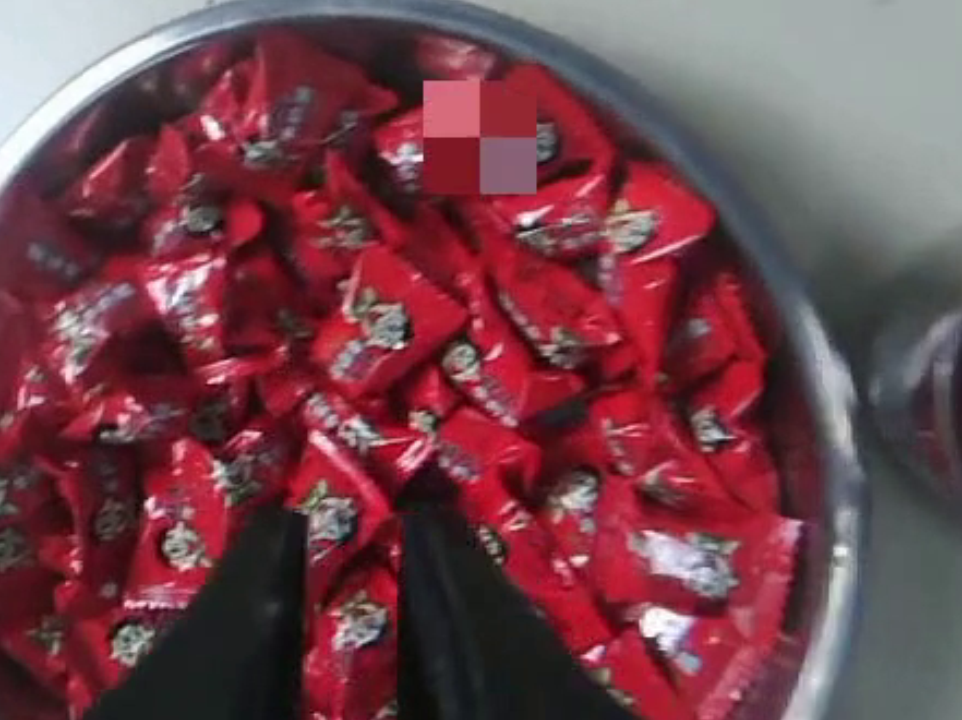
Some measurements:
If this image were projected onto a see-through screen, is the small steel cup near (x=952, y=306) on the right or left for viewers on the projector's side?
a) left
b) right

b

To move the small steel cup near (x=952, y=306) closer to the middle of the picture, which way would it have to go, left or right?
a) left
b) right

a

